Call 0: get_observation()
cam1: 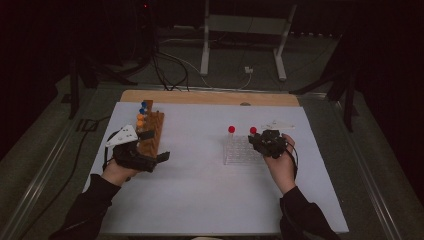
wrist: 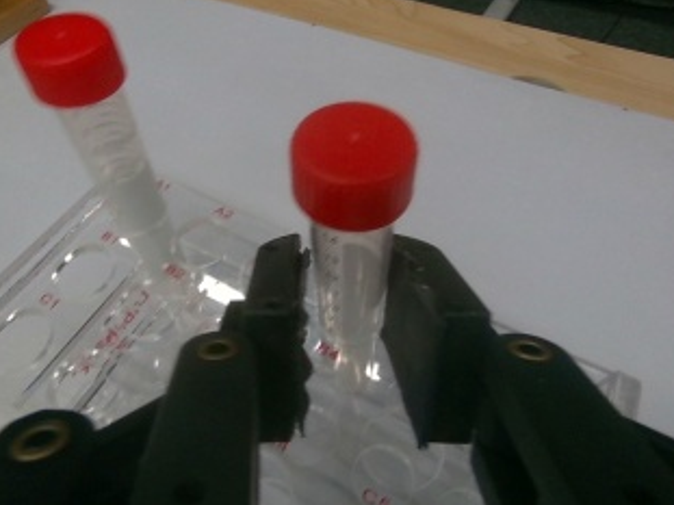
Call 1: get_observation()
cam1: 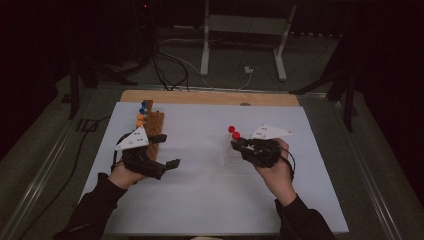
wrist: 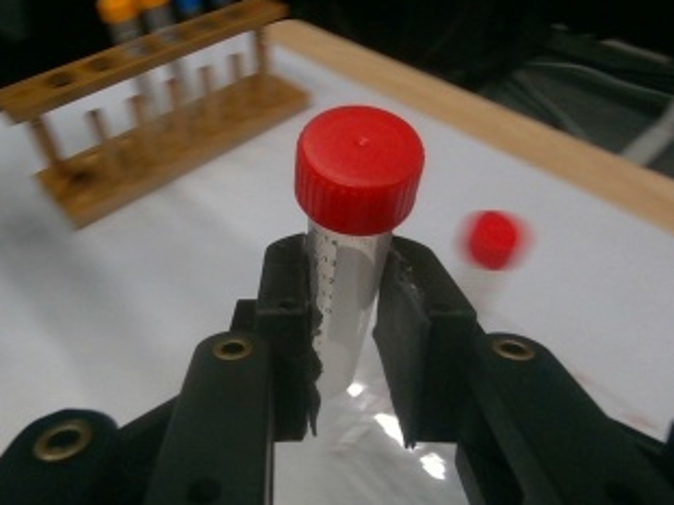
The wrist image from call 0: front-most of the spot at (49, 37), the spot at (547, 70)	the spot at (49, 37)
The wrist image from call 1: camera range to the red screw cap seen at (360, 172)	2.3 inches
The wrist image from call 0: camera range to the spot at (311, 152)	2.4 inches
